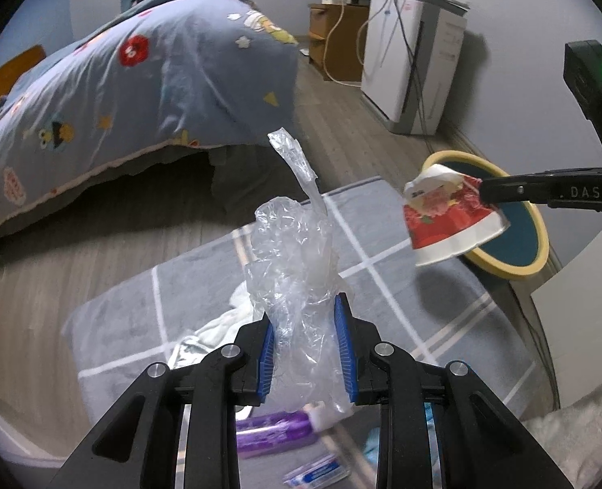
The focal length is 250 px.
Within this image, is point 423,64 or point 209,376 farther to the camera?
point 423,64

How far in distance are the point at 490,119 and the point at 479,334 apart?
82.4cm

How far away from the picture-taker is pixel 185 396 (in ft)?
0.203

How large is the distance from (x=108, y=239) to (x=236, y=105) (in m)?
0.538

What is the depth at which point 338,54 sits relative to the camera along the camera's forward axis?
1087 mm

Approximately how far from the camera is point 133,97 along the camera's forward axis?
0.372m

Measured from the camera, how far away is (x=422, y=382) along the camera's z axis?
64 mm

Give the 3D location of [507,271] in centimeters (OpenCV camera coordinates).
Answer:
(25.4, 3.4, 22.8)

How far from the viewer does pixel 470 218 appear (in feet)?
0.542

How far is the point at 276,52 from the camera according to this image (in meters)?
0.377

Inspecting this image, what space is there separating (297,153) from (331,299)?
0.072 meters

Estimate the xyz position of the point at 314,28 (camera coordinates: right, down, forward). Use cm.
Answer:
(7.3, -136.0, 113.5)

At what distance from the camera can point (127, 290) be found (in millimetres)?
255

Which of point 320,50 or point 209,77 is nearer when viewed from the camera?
point 209,77

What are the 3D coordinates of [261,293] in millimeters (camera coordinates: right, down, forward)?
(-17, 20, 102)

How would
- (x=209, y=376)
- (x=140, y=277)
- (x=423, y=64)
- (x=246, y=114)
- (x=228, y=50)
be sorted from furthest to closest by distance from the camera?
(x=423, y=64), (x=246, y=114), (x=228, y=50), (x=140, y=277), (x=209, y=376)

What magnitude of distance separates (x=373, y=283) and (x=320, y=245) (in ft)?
0.582

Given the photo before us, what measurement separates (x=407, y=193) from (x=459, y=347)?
0.177 m

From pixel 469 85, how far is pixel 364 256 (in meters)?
0.916

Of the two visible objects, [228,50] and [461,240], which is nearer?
[461,240]

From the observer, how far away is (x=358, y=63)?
3.712 feet

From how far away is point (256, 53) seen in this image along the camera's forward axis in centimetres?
37.1

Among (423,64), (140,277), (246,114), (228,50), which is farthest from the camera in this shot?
(423,64)
